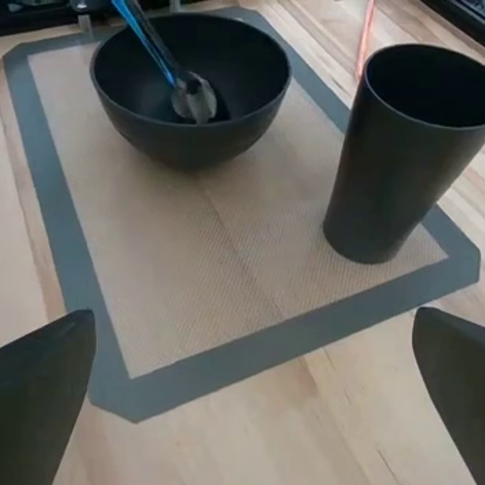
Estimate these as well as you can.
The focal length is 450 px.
Sweeping the cup at (409, 149) farther from the blue handle at (143, 39): fingers go on which side of the cup at (409, 149), left or right, in the camera view?
Left.
Making a two-panel strip of the blue handle at (143, 39) and the cup at (409, 149) arranged as they are in the photo, which panel goes on the left, the cup at (409, 149) or the blue handle at (143, 39)?
The blue handle.
If they were matching objects, which would take up more pixels in this wrist-camera shot, the cup at (409, 149) or the blue handle at (143, 39)?
The cup.
